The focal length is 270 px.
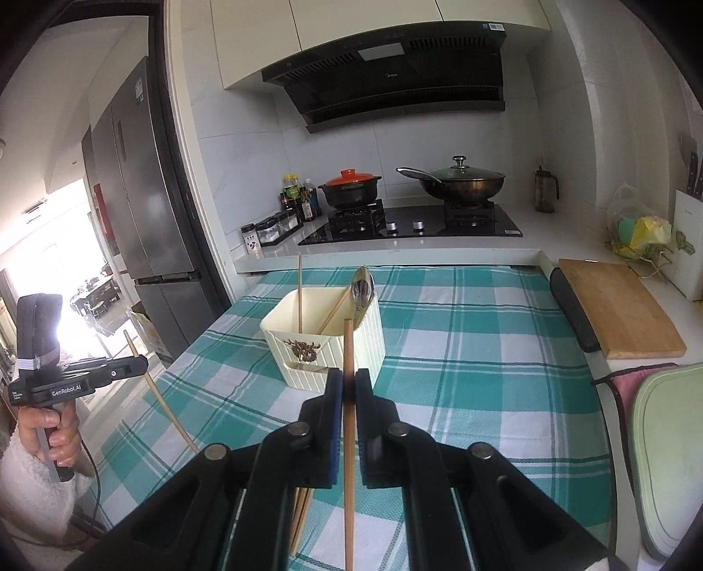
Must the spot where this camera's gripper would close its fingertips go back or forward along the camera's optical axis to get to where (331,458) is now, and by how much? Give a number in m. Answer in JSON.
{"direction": "back", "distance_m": 0.059}

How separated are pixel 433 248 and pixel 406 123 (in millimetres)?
720

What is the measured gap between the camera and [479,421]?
31.0 centimetres

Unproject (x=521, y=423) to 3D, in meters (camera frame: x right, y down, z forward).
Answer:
(0.236, 0.161, 0.282)

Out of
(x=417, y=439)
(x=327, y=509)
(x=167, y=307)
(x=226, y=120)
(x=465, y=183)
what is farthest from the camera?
(x=167, y=307)

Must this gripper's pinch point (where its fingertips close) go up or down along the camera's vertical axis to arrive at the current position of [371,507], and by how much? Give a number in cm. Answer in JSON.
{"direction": "down", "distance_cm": 19.8}

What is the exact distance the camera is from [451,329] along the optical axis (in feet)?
1.599

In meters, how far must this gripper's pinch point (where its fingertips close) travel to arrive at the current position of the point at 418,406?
0.275

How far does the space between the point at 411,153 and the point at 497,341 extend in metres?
0.979

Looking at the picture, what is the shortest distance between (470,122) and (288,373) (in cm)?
119.0

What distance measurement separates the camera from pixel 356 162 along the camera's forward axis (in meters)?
1.167

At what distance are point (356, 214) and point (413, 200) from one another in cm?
37.5

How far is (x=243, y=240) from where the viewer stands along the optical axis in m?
1.018

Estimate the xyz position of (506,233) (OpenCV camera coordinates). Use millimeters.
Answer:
(475, -207, 679)

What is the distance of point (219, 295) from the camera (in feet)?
3.245

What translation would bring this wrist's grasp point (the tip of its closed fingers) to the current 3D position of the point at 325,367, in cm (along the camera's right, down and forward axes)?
(-3.1, 5.5, 25.0)

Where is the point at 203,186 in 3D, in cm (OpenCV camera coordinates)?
(-50.2, -41.3, 78.7)

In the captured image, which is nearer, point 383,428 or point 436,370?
point 383,428

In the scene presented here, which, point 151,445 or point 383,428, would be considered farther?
point 151,445

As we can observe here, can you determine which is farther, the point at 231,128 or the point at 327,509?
the point at 231,128

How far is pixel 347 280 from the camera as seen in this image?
2.448ft

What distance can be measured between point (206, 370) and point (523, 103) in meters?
1.488

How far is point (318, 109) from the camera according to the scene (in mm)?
951

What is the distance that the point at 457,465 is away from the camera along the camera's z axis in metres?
0.065

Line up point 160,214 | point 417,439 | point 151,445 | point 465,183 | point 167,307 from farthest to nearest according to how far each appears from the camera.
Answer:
1. point 167,307
2. point 160,214
3. point 465,183
4. point 151,445
5. point 417,439

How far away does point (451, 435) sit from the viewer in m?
0.306

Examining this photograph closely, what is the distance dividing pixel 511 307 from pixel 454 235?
0.327 metres
